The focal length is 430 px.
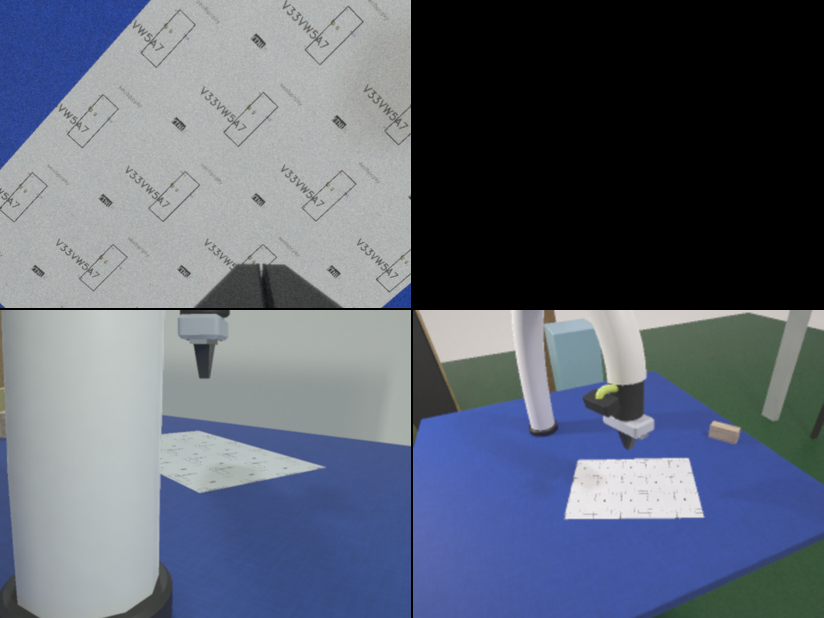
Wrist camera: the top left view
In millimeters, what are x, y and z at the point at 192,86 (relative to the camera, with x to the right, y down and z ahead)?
(-7, -36, 227)

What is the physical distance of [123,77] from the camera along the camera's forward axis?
0.23 meters

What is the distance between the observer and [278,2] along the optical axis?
215 millimetres

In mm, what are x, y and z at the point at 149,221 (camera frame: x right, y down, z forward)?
(-31, 38, 244)

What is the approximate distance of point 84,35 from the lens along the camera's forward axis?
22.6cm

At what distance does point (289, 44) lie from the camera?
0.719ft

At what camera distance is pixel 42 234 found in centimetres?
25.1

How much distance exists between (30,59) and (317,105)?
0.15 m

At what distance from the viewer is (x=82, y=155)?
0.785 feet

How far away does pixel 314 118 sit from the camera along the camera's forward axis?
0.741 ft

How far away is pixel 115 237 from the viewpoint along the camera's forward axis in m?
0.25

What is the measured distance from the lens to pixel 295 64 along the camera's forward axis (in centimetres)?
22.1

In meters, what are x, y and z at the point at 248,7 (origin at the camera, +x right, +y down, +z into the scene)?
(0.022, -0.075, 0.217)
